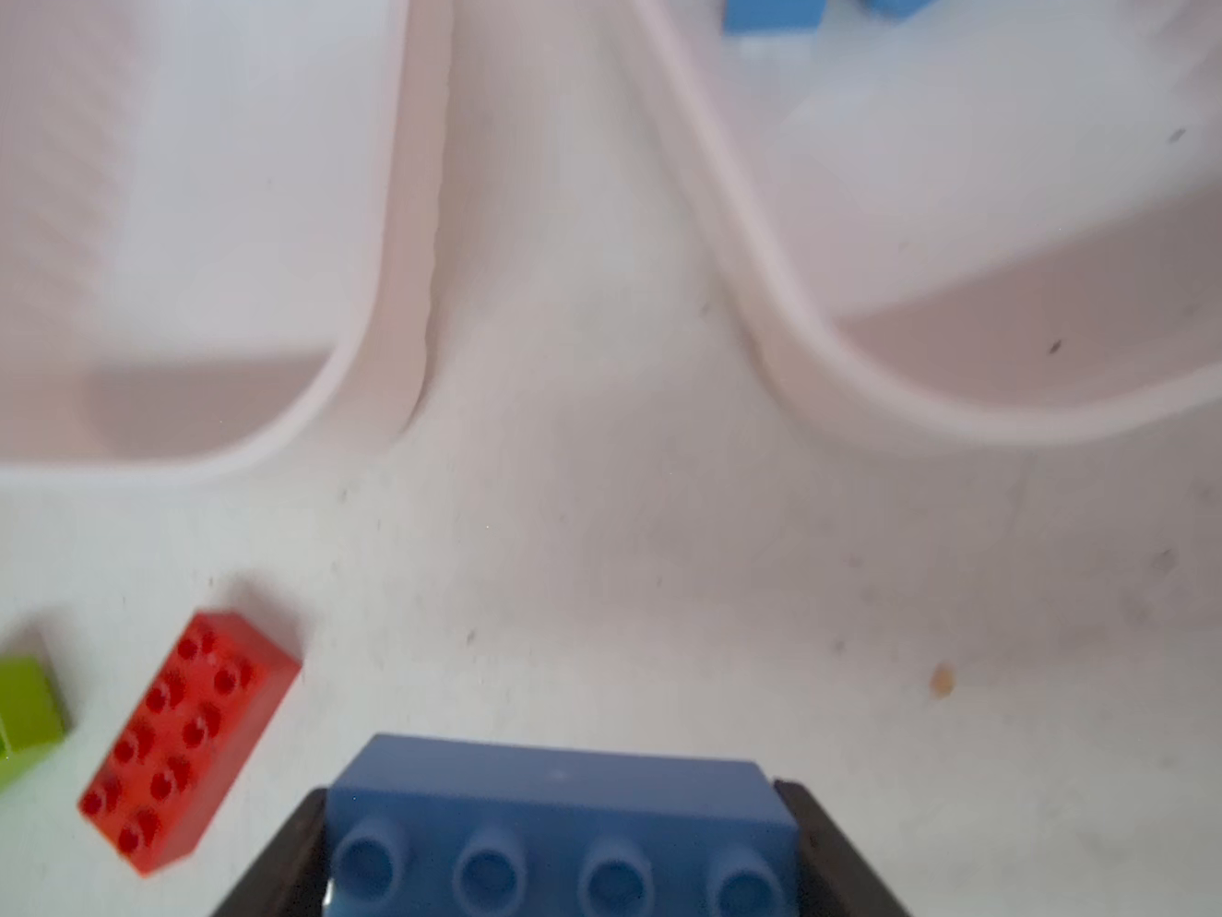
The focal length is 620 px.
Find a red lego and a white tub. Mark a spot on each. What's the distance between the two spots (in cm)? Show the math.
Red lego: pixel (152, 800), depth ≈ 17.7 cm
White tub: pixel (1056, 208), depth ≈ 17.9 cm
Difference across the image ≈ 30.5 cm
Depth difference = 17.9 − 17.7 = 0.2 cm
Distance = √(difference across the image² + depth difference²) = √(30.5² + 0.2²) = 30.5 cm
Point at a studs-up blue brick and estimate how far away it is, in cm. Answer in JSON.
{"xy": [558, 888], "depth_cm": 8.1}
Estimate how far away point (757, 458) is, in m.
0.19
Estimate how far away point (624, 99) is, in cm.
21.9
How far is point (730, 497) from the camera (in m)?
0.18
